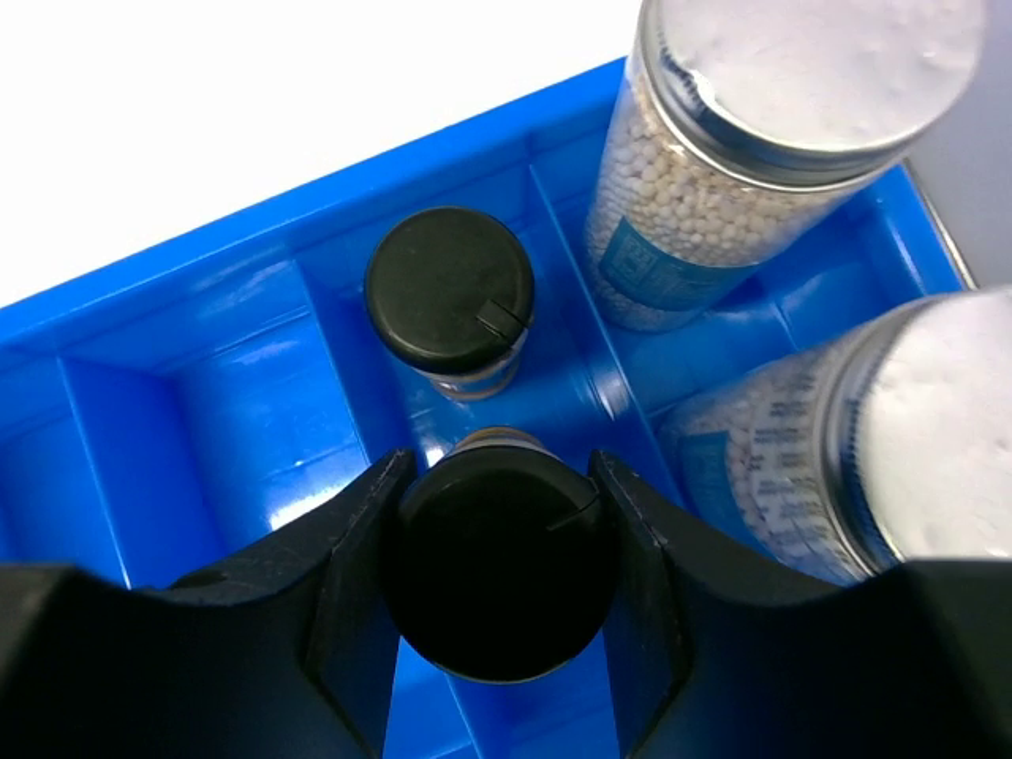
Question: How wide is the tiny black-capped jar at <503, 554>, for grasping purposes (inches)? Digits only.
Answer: 1.5

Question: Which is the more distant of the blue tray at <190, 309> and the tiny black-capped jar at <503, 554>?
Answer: blue tray

